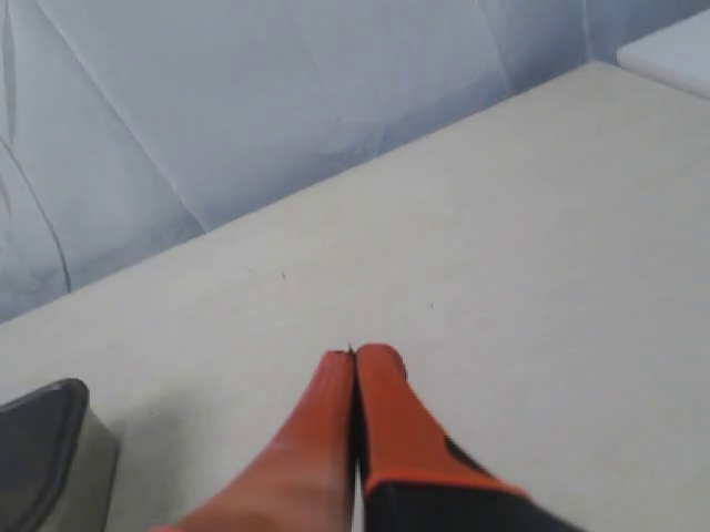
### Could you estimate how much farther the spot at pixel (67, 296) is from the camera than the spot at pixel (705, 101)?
~168mm

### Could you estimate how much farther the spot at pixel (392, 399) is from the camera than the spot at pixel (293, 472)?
~20mm

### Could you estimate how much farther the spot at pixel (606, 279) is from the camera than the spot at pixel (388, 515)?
~321mm

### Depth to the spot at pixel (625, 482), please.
~272mm

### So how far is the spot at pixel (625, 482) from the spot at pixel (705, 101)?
~393mm

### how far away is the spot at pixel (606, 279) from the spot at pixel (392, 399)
~336mm

